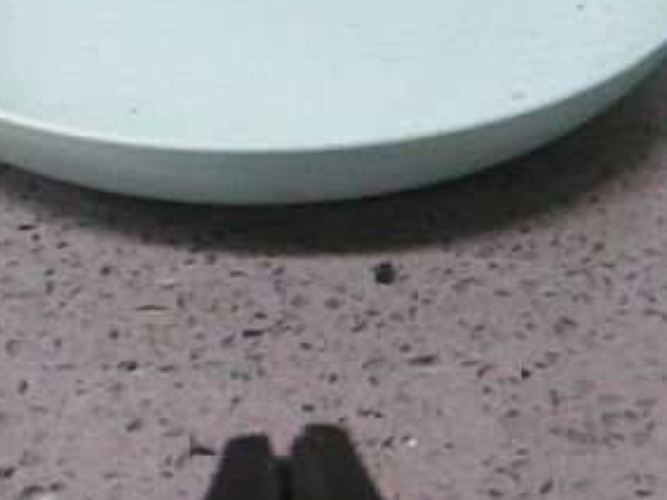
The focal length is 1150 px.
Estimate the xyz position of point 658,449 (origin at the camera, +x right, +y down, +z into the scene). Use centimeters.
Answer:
(4.9, 3.0, 17.8)

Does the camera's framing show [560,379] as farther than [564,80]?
No

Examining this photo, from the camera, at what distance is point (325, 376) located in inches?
7.33

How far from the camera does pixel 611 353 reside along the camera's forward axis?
193 millimetres

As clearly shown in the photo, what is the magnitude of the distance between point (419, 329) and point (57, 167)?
0.069m

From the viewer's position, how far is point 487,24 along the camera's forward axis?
26.9 centimetres

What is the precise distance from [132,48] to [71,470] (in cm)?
11.6

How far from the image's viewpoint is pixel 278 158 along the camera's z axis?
18.7cm

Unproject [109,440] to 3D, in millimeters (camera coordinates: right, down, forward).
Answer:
(-34, 29, 174)

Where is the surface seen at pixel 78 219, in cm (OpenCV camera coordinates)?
(-4.8, -0.6, 21.4)

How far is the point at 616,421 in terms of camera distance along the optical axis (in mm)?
182

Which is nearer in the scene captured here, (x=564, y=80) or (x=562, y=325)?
(x=562, y=325)

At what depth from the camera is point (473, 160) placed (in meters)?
0.205

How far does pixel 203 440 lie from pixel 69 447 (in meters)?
0.020

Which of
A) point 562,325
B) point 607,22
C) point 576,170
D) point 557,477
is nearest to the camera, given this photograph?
point 557,477

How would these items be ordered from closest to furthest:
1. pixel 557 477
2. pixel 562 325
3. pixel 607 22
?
pixel 557 477
pixel 562 325
pixel 607 22

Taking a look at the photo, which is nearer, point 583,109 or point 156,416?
point 156,416

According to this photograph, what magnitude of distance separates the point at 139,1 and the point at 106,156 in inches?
3.63

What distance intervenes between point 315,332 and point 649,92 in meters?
0.106

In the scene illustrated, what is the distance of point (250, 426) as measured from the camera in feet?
0.584

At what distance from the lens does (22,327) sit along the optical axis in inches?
7.55

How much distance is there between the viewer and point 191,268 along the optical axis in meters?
0.205

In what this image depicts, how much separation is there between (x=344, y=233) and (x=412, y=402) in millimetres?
43
